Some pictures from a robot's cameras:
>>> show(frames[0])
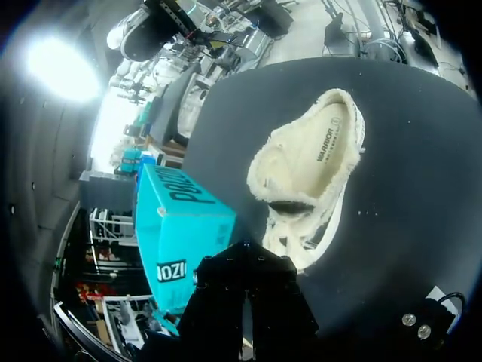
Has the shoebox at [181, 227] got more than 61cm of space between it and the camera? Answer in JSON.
{"answer": false}
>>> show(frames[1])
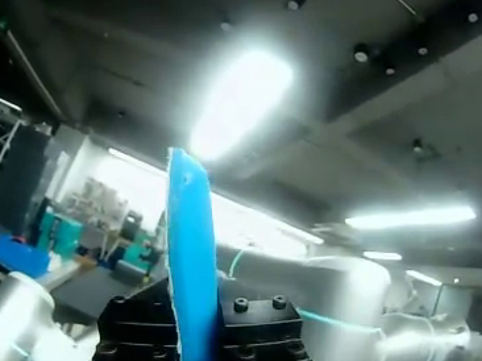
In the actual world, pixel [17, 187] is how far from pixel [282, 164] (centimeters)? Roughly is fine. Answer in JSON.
{"answer_cm": 428}
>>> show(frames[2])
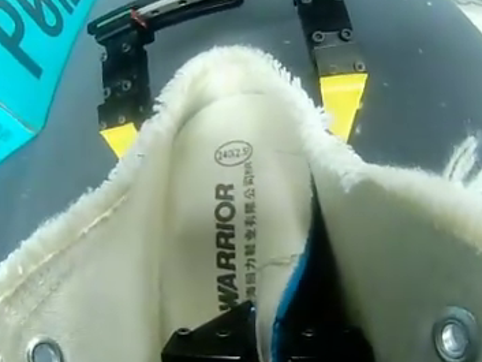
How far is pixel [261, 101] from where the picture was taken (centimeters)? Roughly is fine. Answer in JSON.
{"answer_cm": 12}
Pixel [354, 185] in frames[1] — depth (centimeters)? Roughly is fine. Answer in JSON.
{"answer_cm": 473}
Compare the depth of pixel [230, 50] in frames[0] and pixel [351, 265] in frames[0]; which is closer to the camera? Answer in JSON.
{"answer": "pixel [351, 265] in frames[0]"}
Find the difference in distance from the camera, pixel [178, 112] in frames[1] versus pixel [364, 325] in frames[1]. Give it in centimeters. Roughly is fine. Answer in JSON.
{"answer_cm": 445}
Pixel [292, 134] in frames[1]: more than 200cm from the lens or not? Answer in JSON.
{"answer": true}
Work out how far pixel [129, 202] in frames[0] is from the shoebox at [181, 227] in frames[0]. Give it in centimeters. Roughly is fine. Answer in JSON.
{"answer_cm": 158}
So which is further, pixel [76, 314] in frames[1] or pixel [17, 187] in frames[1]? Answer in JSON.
{"answer": "pixel [17, 187] in frames[1]"}
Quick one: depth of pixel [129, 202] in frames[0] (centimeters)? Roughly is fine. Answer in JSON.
{"answer_cm": 136}
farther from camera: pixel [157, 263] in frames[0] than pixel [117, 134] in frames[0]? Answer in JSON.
{"answer": false}
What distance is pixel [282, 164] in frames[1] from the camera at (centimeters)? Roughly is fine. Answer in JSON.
{"answer_cm": 504}
